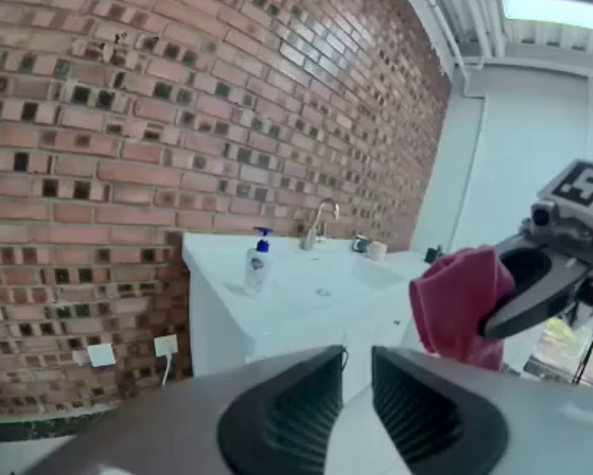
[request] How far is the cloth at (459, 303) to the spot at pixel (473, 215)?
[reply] 184.6 centimeters
